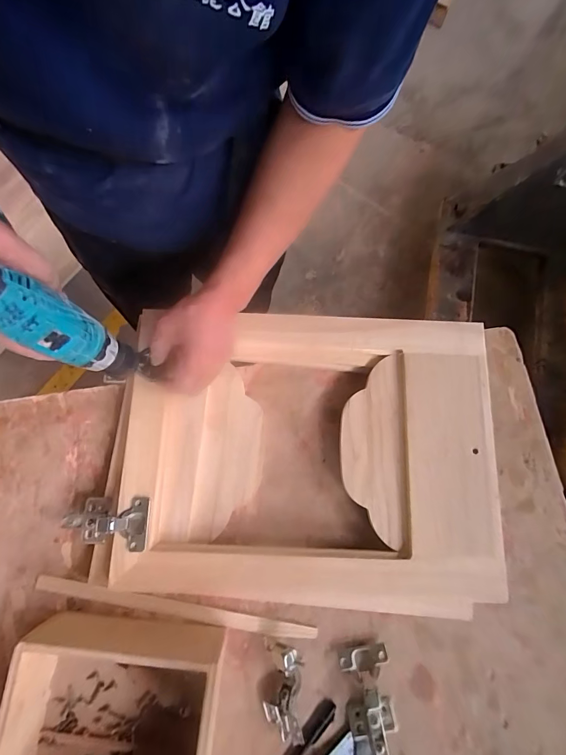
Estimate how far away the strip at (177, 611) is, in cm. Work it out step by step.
Endpoints: (36, 583), (316, 636)
True size ≈ 36.0 cm
Size in the image = √((316 - 36)² + (636 - 583)²) = 285 px
Focal length ≈ 360 px
Depth = focal length × true size / size in the image = 360 × 36.0 / 285 = 45.5 cm
